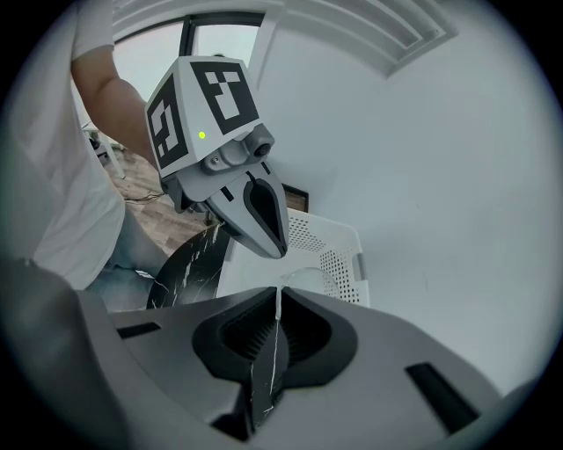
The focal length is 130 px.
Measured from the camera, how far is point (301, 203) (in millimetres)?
1776

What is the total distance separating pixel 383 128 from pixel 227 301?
1.064m

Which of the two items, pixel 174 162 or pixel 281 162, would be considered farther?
pixel 281 162

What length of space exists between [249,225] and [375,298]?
594 millimetres

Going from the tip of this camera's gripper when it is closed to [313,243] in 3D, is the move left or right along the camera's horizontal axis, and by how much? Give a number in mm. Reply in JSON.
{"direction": "right", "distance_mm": 120}

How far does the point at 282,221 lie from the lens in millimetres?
154

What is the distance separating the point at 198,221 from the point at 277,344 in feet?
4.049

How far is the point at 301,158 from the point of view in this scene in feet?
4.484

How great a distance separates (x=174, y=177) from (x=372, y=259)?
68.4cm

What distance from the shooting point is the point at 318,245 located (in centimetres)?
49.0

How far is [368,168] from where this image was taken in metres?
0.701

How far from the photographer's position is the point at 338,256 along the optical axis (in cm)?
43.6

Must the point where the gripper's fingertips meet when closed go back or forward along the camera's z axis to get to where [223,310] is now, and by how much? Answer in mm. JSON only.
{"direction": "back", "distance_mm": 43}

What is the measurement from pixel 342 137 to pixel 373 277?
3.886 ft

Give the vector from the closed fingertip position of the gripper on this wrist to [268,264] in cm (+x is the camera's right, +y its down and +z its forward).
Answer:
(-4.3, 9.4, 35.8)

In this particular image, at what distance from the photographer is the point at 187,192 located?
3.18 inches

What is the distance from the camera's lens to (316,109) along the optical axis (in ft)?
3.027

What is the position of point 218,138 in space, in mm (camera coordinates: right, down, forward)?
(-37, -49, 64)

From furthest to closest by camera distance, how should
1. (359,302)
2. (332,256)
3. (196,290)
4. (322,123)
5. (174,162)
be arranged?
(322,123), (332,256), (196,290), (359,302), (174,162)

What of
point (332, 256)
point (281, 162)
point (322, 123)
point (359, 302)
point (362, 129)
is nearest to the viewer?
point (359, 302)

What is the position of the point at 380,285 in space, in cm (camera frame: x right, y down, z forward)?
(39.3, 24.6, 43.7)

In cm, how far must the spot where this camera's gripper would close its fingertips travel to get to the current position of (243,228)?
5.7

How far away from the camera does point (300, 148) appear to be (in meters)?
1.274

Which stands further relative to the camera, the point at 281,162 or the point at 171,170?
the point at 281,162

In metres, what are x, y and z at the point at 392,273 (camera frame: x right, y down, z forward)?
(0.421, 0.191, 0.407)

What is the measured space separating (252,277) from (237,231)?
361 millimetres

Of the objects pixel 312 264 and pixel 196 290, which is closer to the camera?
pixel 196 290
